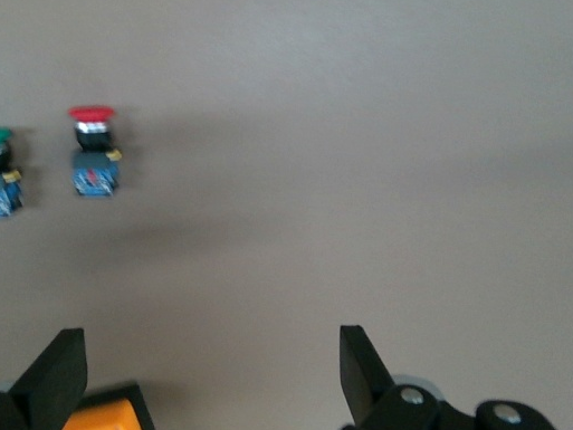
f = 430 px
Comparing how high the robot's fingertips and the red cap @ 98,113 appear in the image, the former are lower.
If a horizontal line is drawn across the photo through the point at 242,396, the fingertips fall above it.
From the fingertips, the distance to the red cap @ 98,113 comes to 27 cm.
